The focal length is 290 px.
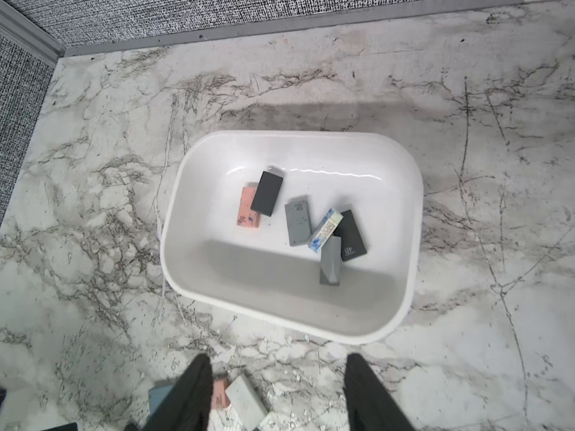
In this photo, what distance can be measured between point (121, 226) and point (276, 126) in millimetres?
264

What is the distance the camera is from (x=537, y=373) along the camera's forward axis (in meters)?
0.24

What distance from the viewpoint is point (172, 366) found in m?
0.35

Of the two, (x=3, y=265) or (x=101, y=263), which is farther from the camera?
(x=3, y=265)

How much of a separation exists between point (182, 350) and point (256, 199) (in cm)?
19.0

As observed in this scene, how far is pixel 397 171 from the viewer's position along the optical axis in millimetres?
266

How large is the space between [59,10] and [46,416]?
60.4 cm

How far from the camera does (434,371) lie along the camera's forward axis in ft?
0.86

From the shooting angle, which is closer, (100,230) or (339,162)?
(339,162)

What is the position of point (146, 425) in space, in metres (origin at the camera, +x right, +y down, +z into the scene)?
(-0.032, 0.045, 0.066)

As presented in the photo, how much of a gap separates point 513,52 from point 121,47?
1.908 ft

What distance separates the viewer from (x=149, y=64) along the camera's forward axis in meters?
0.47

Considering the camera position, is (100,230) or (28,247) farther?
(28,247)

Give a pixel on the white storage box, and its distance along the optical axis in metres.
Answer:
[416,226], 0.228 metres

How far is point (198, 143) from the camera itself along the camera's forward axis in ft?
1.04

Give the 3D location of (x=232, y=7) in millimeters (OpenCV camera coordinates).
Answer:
(-78, -269, 394)

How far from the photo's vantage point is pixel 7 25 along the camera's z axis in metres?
0.51

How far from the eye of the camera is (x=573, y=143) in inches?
10.30
